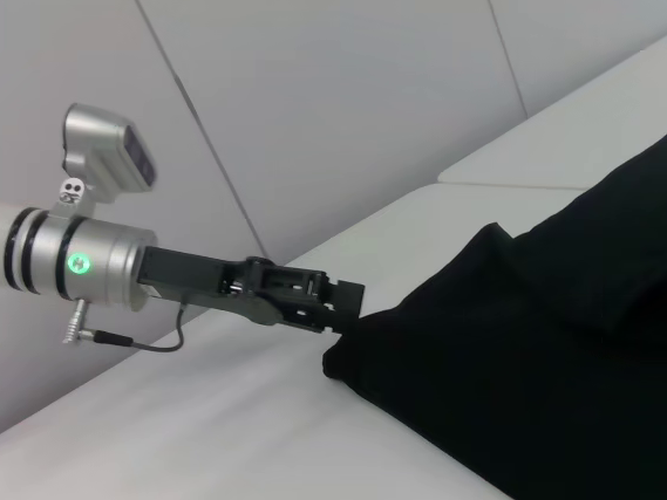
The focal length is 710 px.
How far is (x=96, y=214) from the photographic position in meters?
0.768

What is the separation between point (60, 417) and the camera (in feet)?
2.156

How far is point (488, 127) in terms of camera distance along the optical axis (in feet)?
3.052

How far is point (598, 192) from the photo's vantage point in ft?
1.957

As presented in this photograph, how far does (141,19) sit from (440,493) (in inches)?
23.45

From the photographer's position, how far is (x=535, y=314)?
45.7 centimetres

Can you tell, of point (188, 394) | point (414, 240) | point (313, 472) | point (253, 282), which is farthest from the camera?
point (414, 240)

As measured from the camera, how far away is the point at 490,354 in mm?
434

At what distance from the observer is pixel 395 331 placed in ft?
1.653

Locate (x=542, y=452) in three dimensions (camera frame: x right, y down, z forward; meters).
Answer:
(0.101, 0.098, 0.342)

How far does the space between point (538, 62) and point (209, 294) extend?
647 mm

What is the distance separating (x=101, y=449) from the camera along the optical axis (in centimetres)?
55.9

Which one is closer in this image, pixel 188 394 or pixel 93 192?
pixel 93 192

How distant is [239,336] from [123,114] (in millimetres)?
283

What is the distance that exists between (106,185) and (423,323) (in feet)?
0.803

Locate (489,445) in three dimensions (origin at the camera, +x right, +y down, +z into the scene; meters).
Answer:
(0.080, 0.100, 0.362)

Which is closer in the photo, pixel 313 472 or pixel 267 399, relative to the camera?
pixel 313 472

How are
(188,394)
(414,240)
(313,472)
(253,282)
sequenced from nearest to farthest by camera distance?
(313,472) → (253,282) → (188,394) → (414,240)

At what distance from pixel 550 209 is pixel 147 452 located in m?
0.383

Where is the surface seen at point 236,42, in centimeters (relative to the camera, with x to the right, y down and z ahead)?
(-10.7, -22.8, 79.0)

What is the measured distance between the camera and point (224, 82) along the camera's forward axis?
0.793m

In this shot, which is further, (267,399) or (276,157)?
(276,157)

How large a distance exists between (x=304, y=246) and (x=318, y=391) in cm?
38.7
